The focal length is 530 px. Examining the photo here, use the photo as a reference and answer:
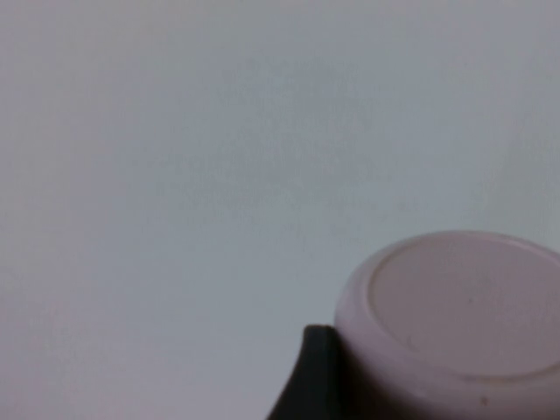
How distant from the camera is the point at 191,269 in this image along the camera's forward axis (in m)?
0.400

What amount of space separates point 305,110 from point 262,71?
0.126 feet

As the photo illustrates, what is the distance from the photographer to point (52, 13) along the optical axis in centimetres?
36.3

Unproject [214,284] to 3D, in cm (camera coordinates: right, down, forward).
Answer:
(-4.5, 5.1, 40.1)

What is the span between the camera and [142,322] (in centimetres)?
42.0

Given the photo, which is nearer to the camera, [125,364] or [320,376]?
[320,376]

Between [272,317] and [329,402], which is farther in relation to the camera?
[272,317]

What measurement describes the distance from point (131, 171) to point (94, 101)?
5.4 centimetres

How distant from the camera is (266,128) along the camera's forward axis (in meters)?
0.363

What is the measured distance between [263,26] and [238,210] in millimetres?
126

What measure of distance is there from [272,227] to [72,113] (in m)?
0.165

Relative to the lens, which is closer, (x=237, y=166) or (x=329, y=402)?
(x=329, y=402)

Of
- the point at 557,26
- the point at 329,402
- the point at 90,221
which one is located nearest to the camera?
the point at 329,402

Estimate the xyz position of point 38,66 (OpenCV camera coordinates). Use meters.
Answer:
(-0.166, -0.107, 0.375)

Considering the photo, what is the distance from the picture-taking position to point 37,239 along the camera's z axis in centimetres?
41.4

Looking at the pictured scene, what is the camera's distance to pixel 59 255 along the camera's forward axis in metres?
0.414

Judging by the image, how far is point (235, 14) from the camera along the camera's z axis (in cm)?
34.6

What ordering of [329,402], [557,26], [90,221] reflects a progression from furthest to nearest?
[90,221]
[557,26]
[329,402]

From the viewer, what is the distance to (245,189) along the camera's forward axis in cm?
37.7

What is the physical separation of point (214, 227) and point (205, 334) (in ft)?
0.293

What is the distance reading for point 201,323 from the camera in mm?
413

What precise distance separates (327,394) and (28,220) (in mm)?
383

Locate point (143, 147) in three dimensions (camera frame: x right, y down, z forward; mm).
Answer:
(-93, -50, 379)
